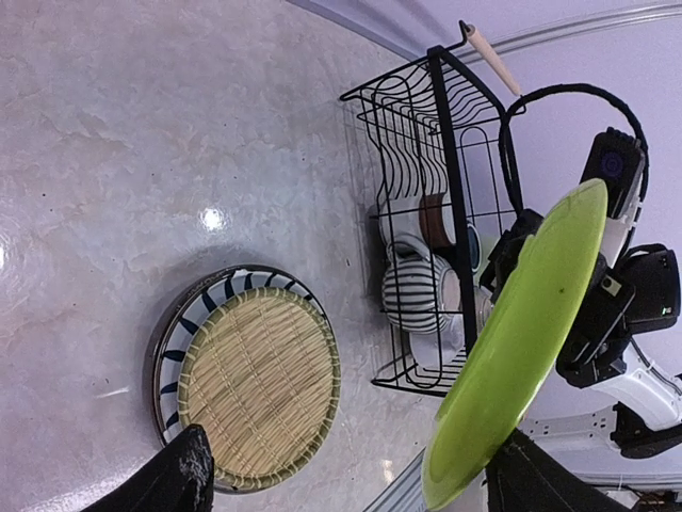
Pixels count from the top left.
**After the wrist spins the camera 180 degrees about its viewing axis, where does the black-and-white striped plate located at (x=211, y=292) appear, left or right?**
right

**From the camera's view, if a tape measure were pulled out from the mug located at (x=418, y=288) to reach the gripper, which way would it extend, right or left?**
left

